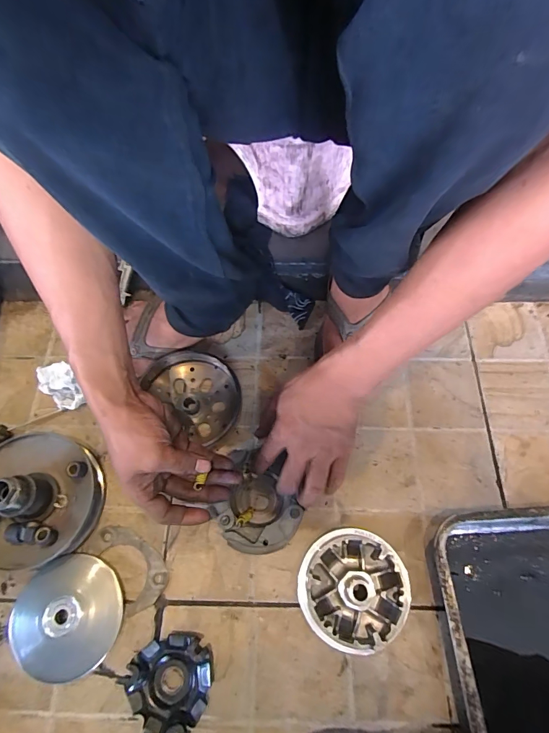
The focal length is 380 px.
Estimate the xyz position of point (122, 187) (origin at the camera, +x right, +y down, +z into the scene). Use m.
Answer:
(-0.084, -0.099, 0.214)

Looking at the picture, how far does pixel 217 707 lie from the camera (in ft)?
1.227

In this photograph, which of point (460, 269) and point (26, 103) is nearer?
point (26, 103)

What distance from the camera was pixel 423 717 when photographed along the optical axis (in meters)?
0.372

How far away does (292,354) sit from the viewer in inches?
21.47

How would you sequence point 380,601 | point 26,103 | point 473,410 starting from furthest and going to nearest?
point 473,410 → point 380,601 → point 26,103

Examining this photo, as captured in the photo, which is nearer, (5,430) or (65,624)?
(65,624)

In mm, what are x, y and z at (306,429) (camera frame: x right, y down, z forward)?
(33, 64, 389)

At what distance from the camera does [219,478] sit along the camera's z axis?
15.48 inches

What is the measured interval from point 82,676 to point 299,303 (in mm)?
509

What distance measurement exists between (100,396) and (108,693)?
1.018 feet

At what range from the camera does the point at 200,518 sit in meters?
0.376

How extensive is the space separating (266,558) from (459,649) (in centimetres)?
20.7

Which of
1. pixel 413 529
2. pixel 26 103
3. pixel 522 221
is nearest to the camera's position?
pixel 26 103

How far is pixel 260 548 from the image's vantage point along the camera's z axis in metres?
0.412

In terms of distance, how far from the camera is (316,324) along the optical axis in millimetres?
561

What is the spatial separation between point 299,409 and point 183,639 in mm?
272

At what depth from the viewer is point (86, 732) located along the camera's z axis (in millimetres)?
366

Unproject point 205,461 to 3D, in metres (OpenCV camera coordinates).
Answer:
(-0.070, 0.096, 0.382)

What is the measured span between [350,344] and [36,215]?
291 millimetres

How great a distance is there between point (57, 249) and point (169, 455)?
204 millimetres

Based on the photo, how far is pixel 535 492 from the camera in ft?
1.538

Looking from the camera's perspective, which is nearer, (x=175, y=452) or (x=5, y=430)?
(x=175, y=452)
